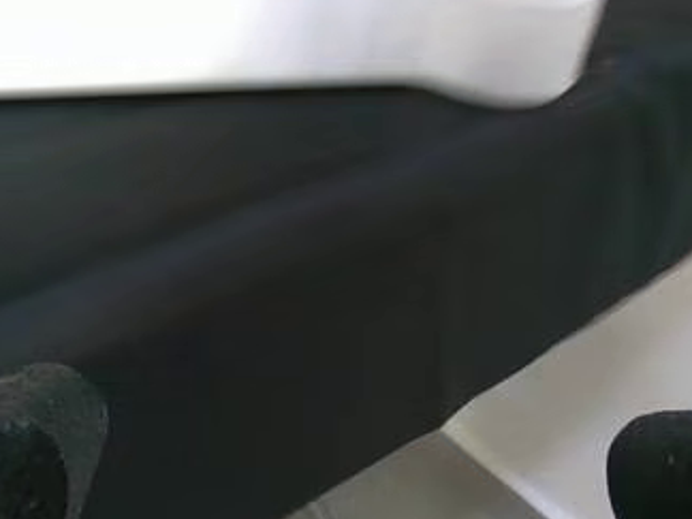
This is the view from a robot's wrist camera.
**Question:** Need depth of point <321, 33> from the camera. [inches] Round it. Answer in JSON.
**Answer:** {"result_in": 13}

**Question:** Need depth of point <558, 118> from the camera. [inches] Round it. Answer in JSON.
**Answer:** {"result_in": 13}

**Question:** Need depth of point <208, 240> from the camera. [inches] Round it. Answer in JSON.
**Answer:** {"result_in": 10}

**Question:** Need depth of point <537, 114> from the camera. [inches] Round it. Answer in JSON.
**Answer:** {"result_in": 13}

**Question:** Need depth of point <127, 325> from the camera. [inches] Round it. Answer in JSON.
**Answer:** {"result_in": 9}

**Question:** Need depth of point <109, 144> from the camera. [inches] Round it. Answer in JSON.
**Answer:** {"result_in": 11}

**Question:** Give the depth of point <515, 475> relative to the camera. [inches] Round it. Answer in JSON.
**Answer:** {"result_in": 36}

